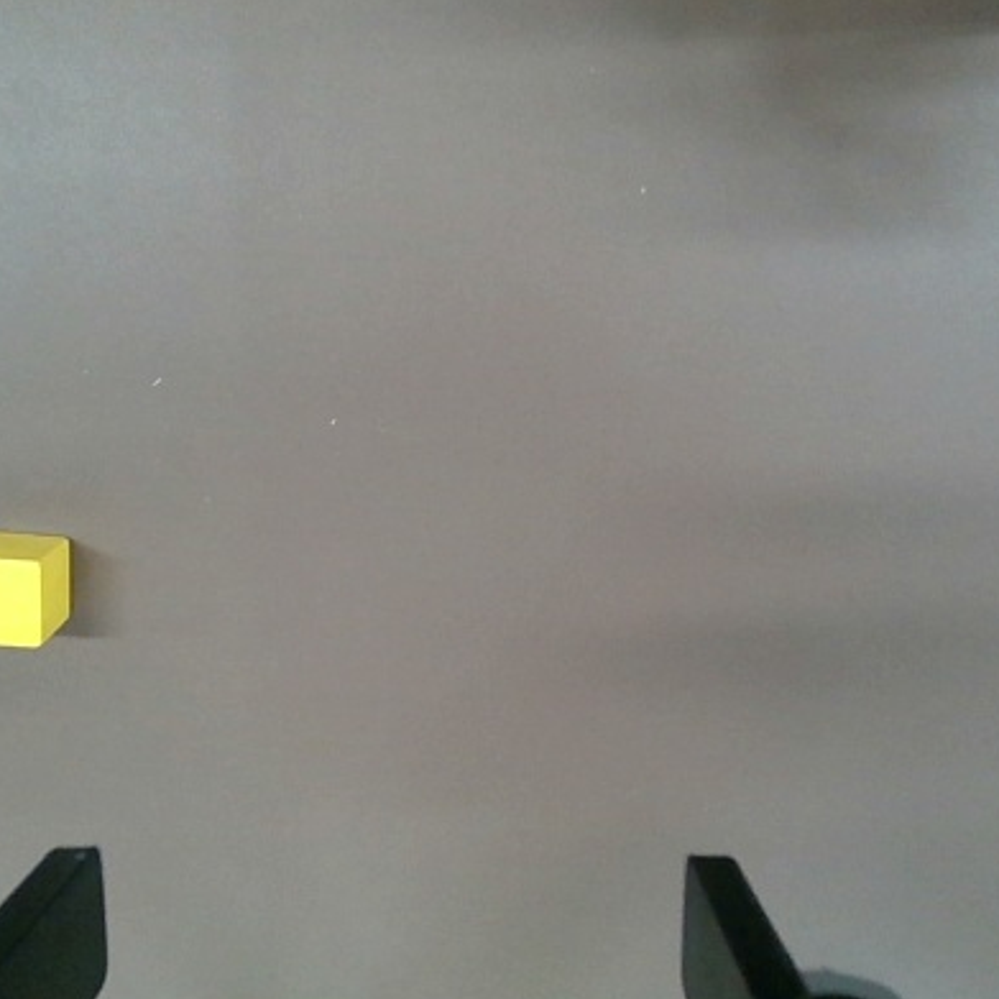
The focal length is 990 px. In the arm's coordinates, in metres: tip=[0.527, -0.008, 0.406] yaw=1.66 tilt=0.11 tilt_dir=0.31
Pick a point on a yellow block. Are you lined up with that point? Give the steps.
Yellow block: at (6, 578)
Where the gripper would land: (424, 464)
Offset right in the image ≈ -0.222 m
Offset up in the image ≈ -0.048 m
Image right, in the arm's axes = (cos(yaw), sin(yaw)) = (cos(1.66), sin(1.66)) = (-0.089, 0.996)
Image up, in the arm's axes = (-sin(yaw), cos(yaw)) = (-0.996, -0.089)
Move = offset right * image right + offset up * image up = -0.222 * (-0.089, 0.996) + (-0.048) * (-0.996, -0.089) = (0.068, -0.217) m
Target = tip + move = (0.527, -0.008) + (0.068, -0.217) = (0.595, -0.225) m
Length of the move = sqrt(0.068^2 + (-0.217)^2) = 0.227 m
Lined up (within 0.02 m)? 0.227 >= 0.02, so no
